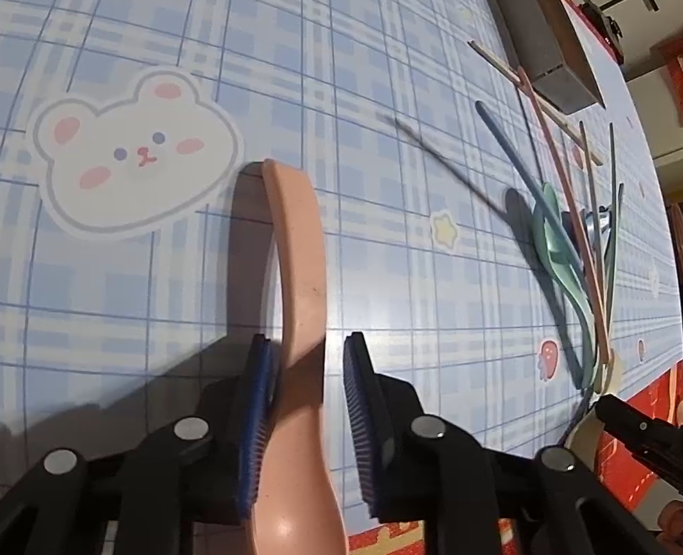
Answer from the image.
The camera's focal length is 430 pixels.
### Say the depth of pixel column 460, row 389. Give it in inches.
Along the camera's viewing axis, pixel column 460, row 389 is 7.3 in out.

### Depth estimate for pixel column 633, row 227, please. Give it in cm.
The depth of pixel column 633, row 227 is 44.0 cm.

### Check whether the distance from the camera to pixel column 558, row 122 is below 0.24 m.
No

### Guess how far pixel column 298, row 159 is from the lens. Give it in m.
The range from the camera to pixel column 298, row 159 is 0.152 m.

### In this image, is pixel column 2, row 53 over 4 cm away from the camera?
Yes

